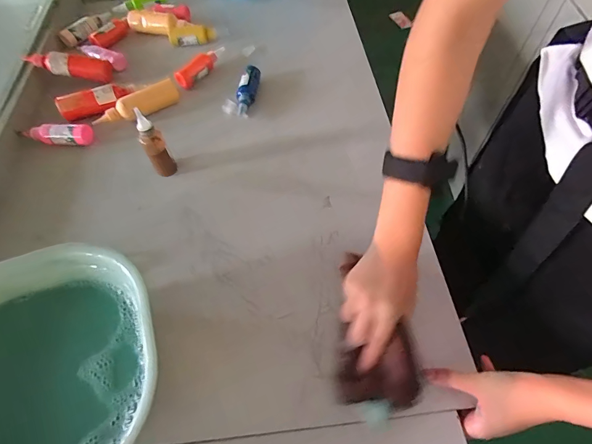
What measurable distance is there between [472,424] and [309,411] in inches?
6.20

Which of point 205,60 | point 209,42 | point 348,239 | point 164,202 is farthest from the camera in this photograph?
point 209,42

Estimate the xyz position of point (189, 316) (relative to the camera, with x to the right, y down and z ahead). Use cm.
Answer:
(-12.4, 10.9, 41.4)

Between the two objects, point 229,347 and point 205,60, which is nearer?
point 229,347

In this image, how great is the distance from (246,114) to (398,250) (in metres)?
0.364

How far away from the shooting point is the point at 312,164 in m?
0.541

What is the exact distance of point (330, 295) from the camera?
423 millimetres

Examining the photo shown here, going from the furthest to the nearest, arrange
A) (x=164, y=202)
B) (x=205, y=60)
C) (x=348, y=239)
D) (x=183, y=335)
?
(x=205, y=60), (x=164, y=202), (x=348, y=239), (x=183, y=335)

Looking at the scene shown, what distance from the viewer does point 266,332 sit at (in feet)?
1.363

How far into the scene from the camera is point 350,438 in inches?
13.88

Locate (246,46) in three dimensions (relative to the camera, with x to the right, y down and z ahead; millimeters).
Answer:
(-95, -341, 693)

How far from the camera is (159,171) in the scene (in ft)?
1.688

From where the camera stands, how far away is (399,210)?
35.1cm

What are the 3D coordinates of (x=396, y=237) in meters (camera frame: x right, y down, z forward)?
(0.099, 0.015, 0.351)

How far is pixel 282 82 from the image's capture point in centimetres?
63.3

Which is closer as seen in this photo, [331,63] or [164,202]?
[164,202]

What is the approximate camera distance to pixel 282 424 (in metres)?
0.364

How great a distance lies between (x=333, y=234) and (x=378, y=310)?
0.471ft

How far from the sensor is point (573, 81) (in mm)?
332

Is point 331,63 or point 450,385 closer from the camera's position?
point 450,385

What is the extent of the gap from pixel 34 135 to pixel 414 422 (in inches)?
25.95

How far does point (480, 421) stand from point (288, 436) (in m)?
0.184

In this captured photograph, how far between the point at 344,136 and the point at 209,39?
365 millimetres
